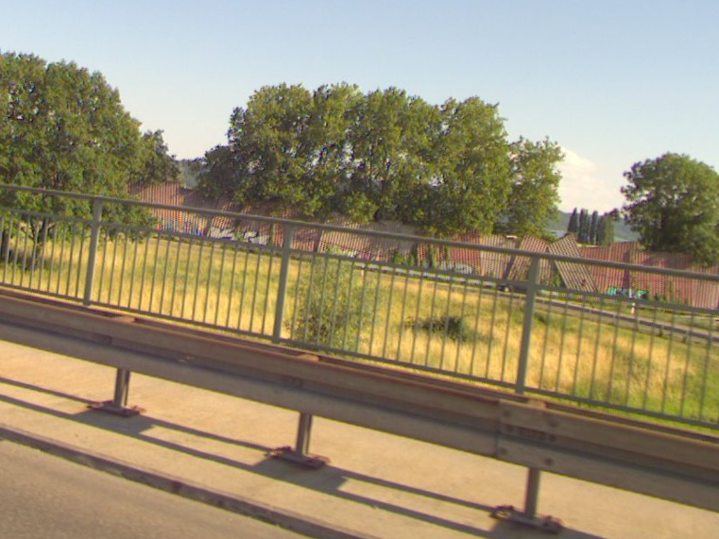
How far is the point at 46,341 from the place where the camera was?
19.7 ft

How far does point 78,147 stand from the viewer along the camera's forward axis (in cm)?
5981

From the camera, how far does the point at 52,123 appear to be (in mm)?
59590

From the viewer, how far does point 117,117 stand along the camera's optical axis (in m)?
65.5

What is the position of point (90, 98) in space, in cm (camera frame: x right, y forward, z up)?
(-1955, 6332, 1161)

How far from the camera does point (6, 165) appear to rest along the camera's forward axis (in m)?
58.8

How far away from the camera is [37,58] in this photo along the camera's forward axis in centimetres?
6263

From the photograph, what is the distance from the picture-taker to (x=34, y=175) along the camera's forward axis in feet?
195

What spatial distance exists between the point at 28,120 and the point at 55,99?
1102cm

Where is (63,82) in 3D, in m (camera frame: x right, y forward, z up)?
(-20.41, 59.80, 12.12)

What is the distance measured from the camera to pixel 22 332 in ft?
20.0

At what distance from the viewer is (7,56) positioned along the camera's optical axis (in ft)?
209

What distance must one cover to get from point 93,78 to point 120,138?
5.45m

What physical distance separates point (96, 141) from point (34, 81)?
5.94m

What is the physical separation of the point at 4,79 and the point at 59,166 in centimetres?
692

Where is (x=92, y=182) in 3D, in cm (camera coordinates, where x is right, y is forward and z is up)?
(-1838, 6008, 551)
